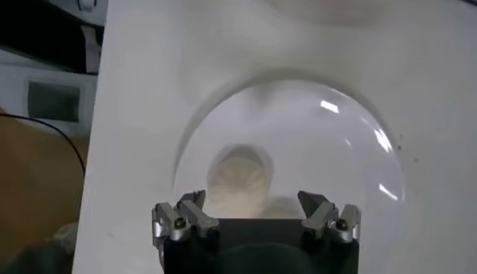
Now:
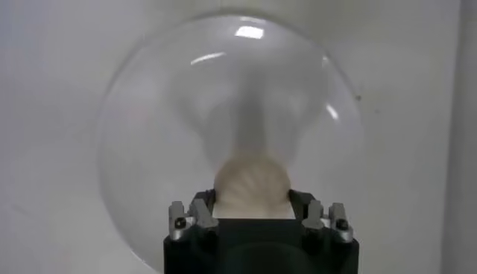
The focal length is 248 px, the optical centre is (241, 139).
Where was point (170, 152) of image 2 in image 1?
[228, 200]
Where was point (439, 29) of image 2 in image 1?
[453, 105]
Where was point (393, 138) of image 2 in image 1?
[412, 196]
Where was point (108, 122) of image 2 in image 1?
[185, 176]
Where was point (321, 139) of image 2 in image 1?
[349, 195]
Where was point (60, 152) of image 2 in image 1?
[147, 195]
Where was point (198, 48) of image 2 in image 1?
[254, 120]
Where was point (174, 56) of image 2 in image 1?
[236, 127]
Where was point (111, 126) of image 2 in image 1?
[186, 179]
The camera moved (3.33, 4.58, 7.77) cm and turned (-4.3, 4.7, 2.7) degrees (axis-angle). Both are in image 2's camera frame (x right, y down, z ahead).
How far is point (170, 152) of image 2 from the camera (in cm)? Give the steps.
Same point in image 1: (228, 200)
Lens distortion: small
With the camera's turn undone = (228, 200) rotated by (4.3, -4.7, -2.7) degrees = (210, 182)
Shift in x = 210 - 170 = 40 px
Pixels from centre = 210 - 241 = -31 px
Depth = (focal length · move right - pixels from centre · move ahead) / shift = (248 · 3.33 - (-31) · 7.77) / 40 = (825.84 - (-240.87)) / 40 = 1066.71 / 40 = 26.7 cm
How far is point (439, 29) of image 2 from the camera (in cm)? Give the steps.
Same point in image 1: (453, 105)
Lens distortion: small
With the camera's turn undone = (453, 105) rotated by (4.3, -4.7, -2.7) degrees = (421, 80)
Shift in y = 80 - 29 = 51 px
Pixels from centre = 80 - 139 = -59 px
Depth = (focal length · move down - pixels from centre · move ahead) / shift = (248 · 4.58 - (-59) · 7.77) / 51 = (1135.84 - (-458.43)) / 51 = 1594.27 / 51 = 31.3 cm
